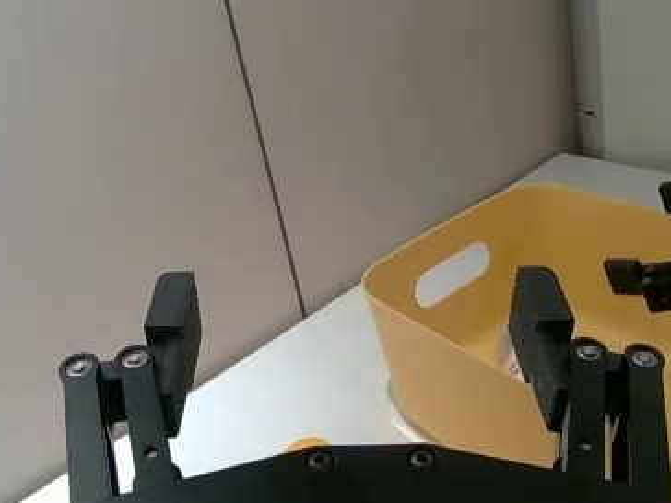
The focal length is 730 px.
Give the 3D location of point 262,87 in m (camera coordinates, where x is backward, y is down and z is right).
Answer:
(-0.593, -0.136, -0.060)

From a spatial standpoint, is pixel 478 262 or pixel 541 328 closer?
pixel 541 328

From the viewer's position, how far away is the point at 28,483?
547mm

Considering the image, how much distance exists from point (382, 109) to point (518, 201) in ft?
0.565

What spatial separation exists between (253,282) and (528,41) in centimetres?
43.9

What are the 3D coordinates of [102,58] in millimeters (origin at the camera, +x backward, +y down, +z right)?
(-489, -133, -160)

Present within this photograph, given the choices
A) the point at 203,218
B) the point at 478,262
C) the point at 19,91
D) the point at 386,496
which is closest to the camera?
the point at 386,496

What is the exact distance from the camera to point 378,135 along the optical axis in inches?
28.01

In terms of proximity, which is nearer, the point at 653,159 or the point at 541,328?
the point at 541,328

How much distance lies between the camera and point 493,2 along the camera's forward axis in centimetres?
76.0

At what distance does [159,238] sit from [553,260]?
0.330m

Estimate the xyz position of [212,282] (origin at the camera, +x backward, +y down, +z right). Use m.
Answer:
(-0.626, 0.026, -0.105)

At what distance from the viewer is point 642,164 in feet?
2.823

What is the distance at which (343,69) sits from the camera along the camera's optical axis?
0.648m

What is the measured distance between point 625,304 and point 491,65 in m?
0.337

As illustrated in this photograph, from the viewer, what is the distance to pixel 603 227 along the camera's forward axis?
0.572m

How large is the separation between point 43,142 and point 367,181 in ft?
1.103

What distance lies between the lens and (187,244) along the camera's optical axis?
592mm

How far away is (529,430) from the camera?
1.346 feet

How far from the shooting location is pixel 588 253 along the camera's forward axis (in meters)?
0.599

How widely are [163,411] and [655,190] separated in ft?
2.539

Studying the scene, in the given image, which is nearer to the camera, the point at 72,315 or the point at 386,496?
the point at 386,496

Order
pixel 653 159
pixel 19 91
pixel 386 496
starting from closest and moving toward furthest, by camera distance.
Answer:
pixel 386 496 → pixel 19 91 → pixel 653 159
